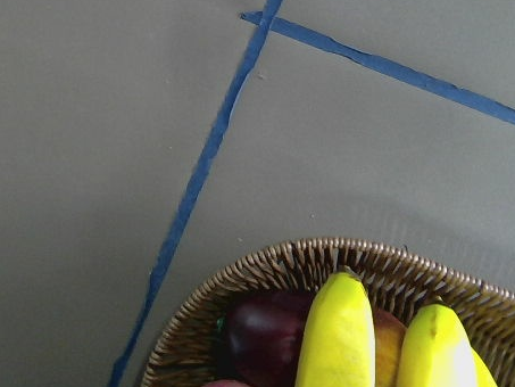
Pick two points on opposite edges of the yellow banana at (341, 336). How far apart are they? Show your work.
Real span ≈ 3.4 cm
Edge pixels: (304, 336), (373, 336)
Apparent span = 373 - 304 = 69 px
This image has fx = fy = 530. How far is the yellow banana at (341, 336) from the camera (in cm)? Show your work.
Distance = focal length · real span / apparent span = 530 · 3.4 / 69 = 26.1 cm
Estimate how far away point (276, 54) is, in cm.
35.6
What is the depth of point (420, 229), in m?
0.34
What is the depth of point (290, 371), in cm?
28.4
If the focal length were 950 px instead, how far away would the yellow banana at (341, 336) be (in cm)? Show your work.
Distance = focal length · real span / apparent span = 950 · 3.4 / 69 = 46.8 cm
